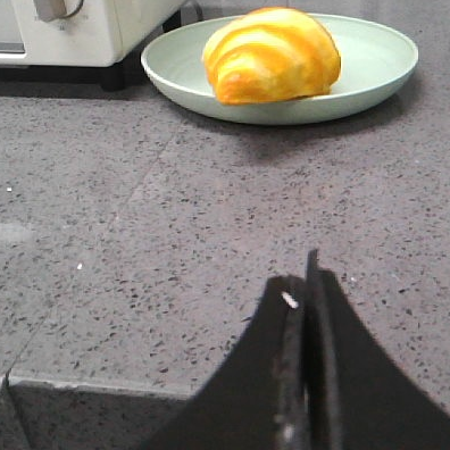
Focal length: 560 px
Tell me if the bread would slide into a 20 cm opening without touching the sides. Yes
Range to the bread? 29.9 cm
